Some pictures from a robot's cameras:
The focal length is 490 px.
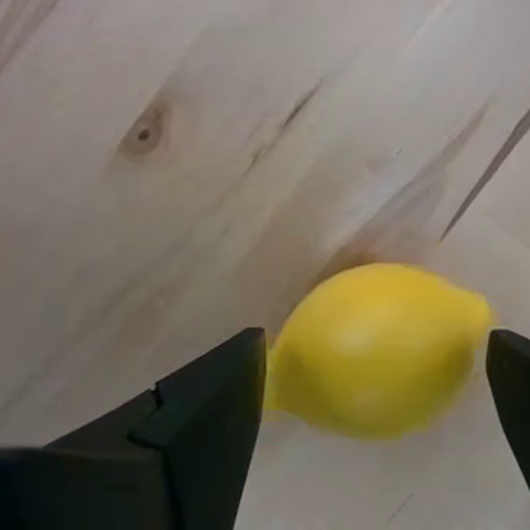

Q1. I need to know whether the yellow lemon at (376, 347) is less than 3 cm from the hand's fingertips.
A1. yes

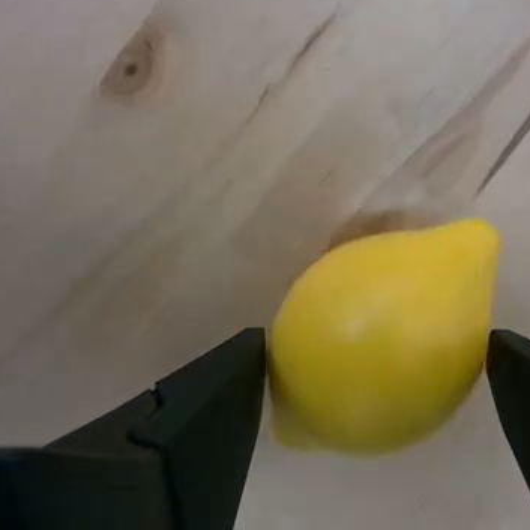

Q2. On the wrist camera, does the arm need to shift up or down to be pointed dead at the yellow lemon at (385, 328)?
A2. In the picture, up.

